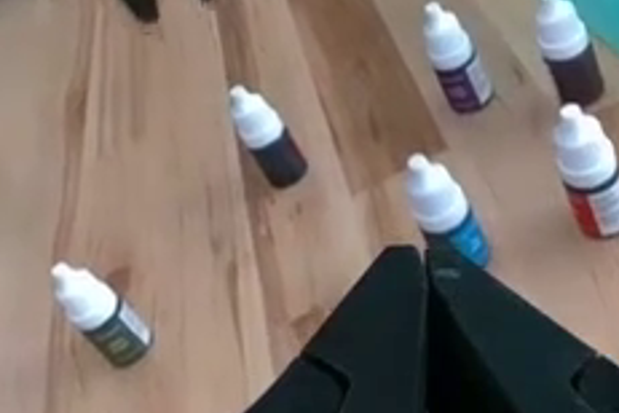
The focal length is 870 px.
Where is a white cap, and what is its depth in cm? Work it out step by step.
Location: (430, 186)
Endpoints: (408, 158), (454, 228)
Apparent size = √((454 - 408)² + (228 - 158)²) = 84 px
Real size ≈ 2.7 cm
Depth = focal length · real size / apparent size = 870 · 2.7 / 84 = 28.0 cm
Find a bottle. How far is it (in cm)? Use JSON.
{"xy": [97, 312], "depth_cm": 31.5}
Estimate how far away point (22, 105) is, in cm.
54.9
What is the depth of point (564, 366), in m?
0.07
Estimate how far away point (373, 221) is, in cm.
33.5
